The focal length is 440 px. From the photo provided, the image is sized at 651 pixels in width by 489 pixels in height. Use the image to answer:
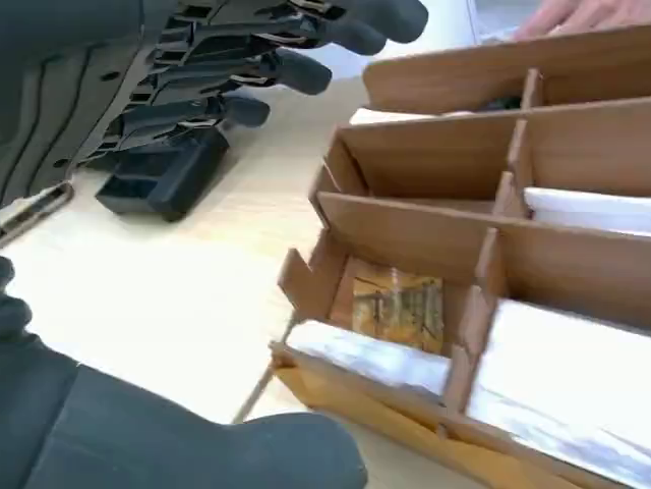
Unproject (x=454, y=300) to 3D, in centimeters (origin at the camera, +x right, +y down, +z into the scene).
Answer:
(6.7, 2.9, 23.2)

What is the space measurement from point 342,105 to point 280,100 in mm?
148

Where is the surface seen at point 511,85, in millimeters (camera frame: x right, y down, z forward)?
(90, -78, 217)

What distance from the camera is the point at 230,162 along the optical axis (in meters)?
0.593

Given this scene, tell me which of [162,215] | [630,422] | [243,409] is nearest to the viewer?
[630,422]

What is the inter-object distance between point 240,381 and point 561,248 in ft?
0.745

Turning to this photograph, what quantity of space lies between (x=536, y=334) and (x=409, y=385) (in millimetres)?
56

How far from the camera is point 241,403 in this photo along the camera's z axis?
29.7 cm

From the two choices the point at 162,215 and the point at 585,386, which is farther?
the point at 162,215

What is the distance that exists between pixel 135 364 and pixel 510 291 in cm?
30.8

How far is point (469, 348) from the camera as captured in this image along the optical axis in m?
0.180

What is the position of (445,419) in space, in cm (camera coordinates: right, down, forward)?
(4.6, 6.7, 17.1)

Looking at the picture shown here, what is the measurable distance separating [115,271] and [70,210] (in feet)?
0.971

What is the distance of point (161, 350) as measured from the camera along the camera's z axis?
1.221ft

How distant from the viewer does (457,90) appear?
9.17 inches

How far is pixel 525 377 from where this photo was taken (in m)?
0.178

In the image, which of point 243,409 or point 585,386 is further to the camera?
point 243,409

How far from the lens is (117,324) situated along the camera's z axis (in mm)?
428

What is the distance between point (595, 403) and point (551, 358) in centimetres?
2.1

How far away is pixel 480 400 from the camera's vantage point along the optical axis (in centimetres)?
18.2

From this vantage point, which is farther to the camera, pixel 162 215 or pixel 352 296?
pixel 162 215

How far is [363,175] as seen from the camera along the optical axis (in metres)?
0.274

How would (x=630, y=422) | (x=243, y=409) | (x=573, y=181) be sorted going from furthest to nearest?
(x=243, y=409) → (x=573, y=181) → (x=630, y=422)
